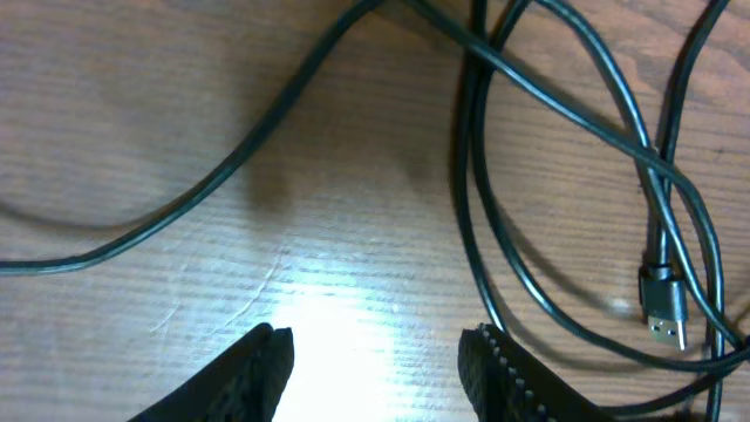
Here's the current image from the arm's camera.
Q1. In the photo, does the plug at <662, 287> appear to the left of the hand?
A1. no

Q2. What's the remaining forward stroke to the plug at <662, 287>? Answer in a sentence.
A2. Counting only the direction the gripper points, the plug at <662, 287> is ahead of the jaw tips by 5.3 centimeters.

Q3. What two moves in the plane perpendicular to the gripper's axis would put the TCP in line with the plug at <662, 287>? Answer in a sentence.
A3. The alignment correction needed for the plug at <662, 287> in the end effector's frame is 11.6 centimeters right and 2.3 centimeters down.

